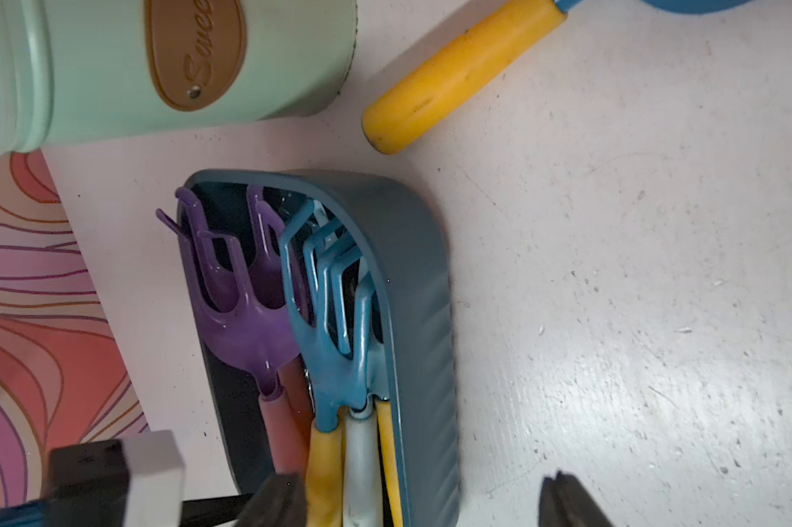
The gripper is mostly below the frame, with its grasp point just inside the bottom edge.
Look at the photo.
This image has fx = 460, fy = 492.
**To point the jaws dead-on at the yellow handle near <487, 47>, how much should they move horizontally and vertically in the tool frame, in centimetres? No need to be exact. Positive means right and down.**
2, -7

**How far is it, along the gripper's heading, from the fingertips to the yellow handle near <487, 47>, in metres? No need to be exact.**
0.13

